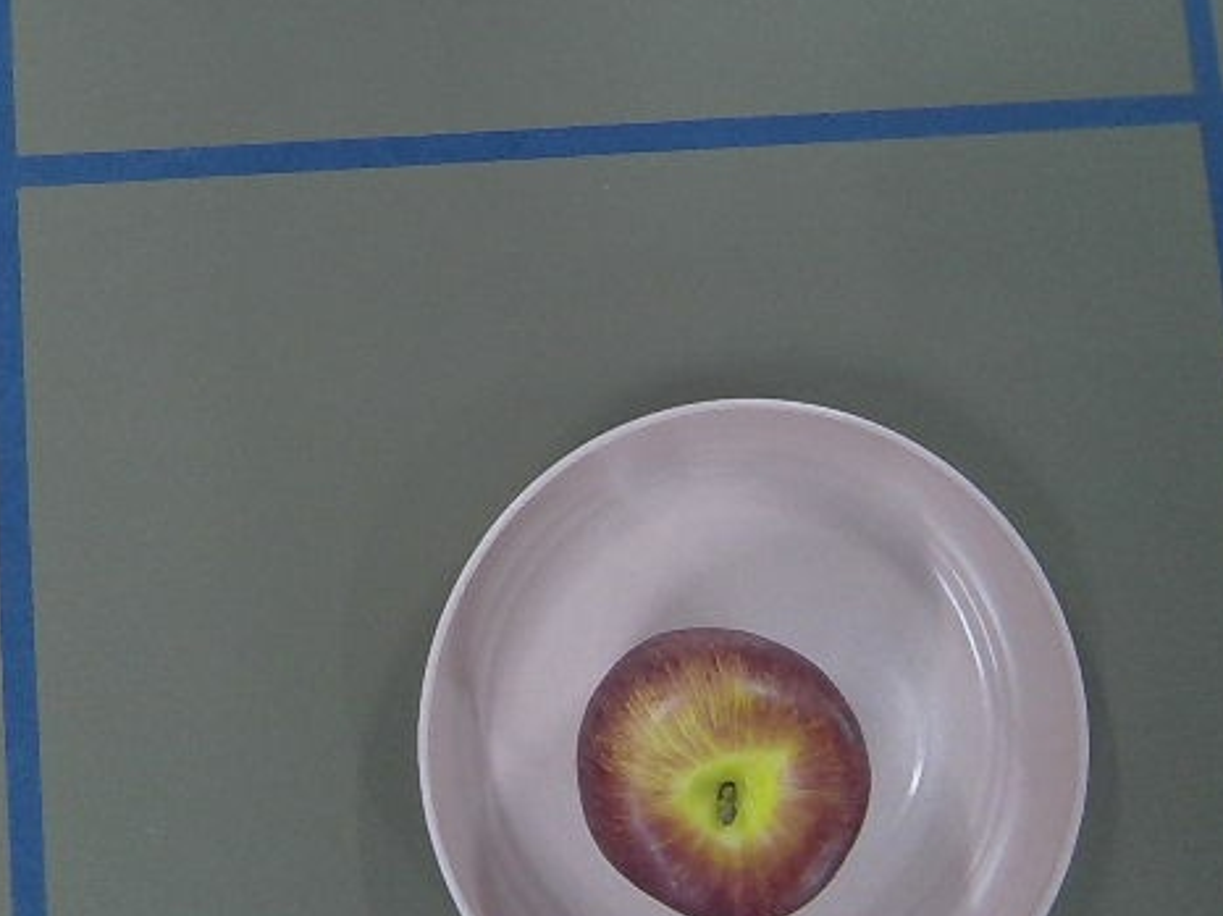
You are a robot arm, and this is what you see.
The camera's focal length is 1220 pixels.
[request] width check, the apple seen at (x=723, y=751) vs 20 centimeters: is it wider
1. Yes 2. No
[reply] 2. No
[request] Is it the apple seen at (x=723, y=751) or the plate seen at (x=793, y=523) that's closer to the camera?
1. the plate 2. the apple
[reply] 2. the apple
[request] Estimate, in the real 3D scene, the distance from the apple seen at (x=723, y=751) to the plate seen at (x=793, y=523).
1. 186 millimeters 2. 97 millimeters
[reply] 2. 97 millimeters
